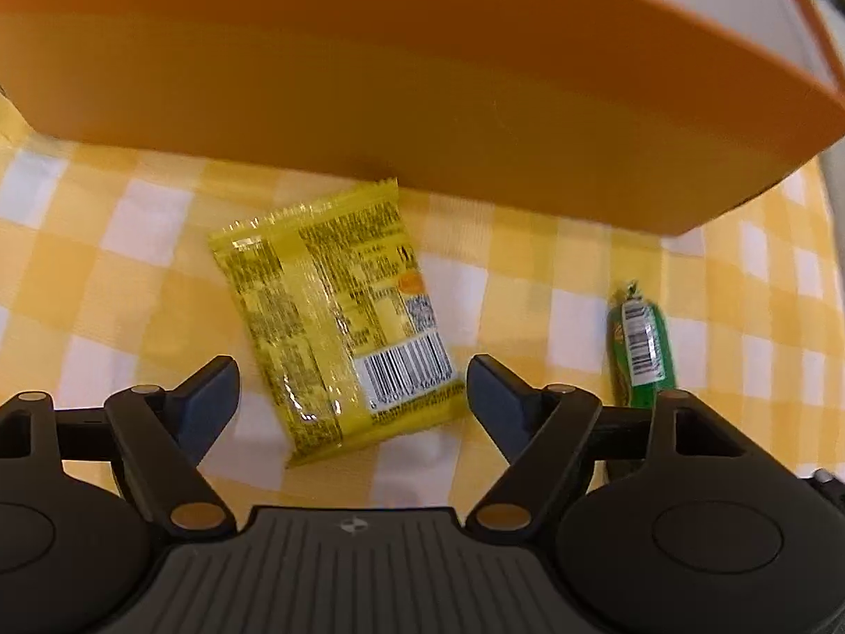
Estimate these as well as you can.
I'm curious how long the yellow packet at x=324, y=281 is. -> Best guess, 82 millimetres.
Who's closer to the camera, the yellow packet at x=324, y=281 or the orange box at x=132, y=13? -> That would be the orange box.
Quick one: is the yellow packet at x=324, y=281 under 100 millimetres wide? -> Yep
